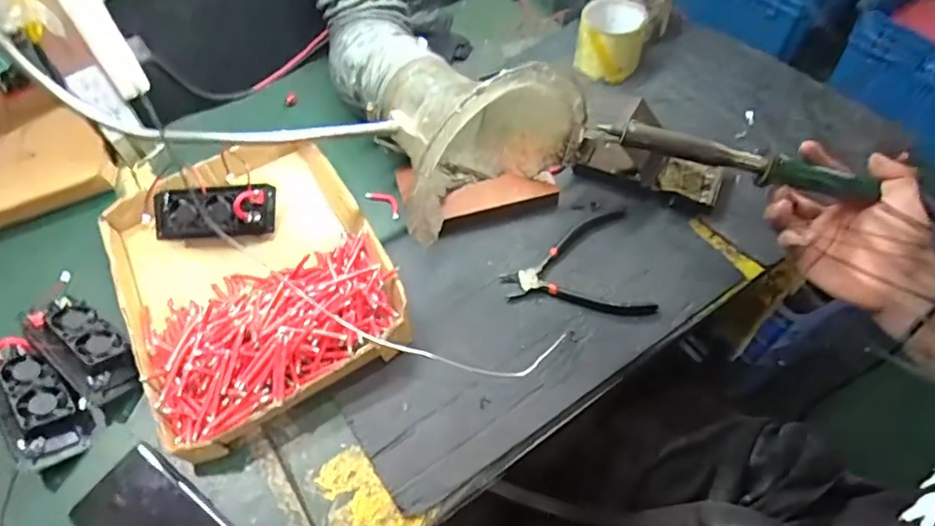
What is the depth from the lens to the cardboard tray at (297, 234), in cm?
58.0
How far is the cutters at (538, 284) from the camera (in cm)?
58.9
